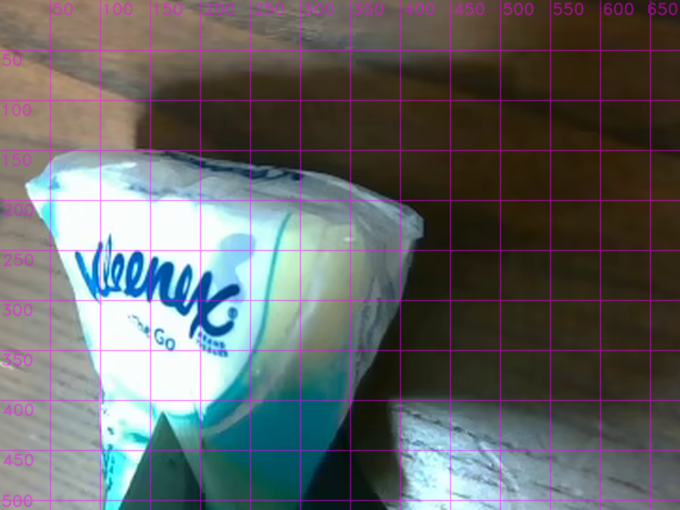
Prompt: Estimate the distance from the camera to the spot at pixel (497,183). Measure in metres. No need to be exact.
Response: 0.09

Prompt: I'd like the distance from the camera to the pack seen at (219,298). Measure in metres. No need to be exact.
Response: 0.07

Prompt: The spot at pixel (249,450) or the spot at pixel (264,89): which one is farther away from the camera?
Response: spot at pixel (264,89)

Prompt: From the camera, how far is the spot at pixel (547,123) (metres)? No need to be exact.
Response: 0.09

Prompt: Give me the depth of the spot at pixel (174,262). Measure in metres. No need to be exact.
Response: 0.07

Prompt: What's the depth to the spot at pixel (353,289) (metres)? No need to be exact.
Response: 0.07

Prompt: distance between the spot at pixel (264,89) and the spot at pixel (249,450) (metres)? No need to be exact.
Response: 0.05

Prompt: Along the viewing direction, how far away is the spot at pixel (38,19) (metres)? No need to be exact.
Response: 0.10

